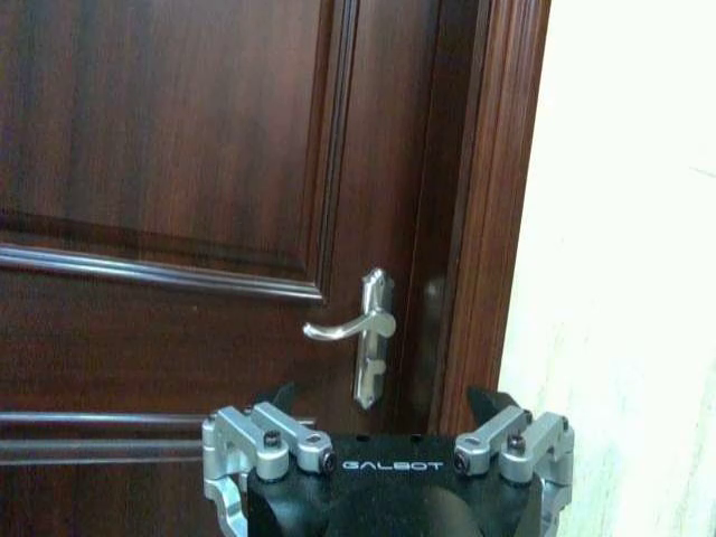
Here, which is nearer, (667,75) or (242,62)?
(242,62)

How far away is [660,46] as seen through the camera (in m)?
0.49

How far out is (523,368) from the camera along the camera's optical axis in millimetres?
469

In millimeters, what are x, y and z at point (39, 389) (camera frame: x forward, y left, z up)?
(400, 360, -101)

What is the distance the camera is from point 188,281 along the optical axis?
1.410ft

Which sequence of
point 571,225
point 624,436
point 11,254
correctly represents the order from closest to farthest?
point 11,254 < point 571,225 < point 624,436

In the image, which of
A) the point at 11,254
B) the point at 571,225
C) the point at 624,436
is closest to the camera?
the point at 11,254

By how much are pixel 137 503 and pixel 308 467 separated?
0.43 m

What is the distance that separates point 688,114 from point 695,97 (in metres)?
0.02

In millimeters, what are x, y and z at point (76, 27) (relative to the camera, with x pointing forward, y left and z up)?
(377, 299, 187)

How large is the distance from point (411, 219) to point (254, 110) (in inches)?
8.93

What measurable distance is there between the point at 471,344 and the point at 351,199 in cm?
20.3

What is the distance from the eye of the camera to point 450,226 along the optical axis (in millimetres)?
449

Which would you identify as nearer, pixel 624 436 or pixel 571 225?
pixel 571 225

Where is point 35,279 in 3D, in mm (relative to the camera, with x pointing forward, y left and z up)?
(388, 354, -9)

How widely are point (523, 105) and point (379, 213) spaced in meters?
0.20

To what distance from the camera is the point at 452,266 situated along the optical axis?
0.44 metres

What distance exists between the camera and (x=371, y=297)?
1.627 ft

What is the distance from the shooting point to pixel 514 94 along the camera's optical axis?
0.41 meters

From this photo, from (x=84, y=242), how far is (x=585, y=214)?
601 millimetres

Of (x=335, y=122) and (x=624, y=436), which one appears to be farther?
(x=624, y=436)

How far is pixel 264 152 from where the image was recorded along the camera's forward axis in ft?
1.46

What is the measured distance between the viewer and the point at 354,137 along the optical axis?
1.554ft
